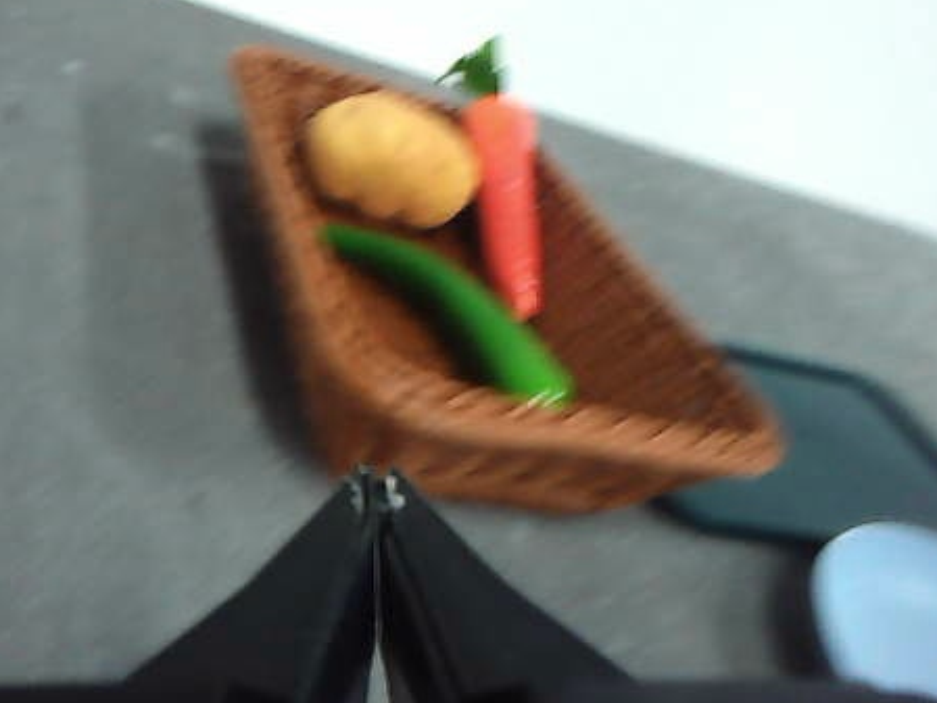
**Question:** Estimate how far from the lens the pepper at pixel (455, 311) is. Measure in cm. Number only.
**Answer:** 40.9

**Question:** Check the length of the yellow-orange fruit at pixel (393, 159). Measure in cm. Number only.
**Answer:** 9.3

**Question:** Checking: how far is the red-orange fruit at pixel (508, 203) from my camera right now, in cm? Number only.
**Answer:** 48.8

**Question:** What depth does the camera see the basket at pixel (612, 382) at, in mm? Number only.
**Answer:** 425

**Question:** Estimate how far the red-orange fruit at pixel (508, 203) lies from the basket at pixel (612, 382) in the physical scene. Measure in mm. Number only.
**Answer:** 115

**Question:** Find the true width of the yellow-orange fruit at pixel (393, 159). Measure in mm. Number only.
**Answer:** 66

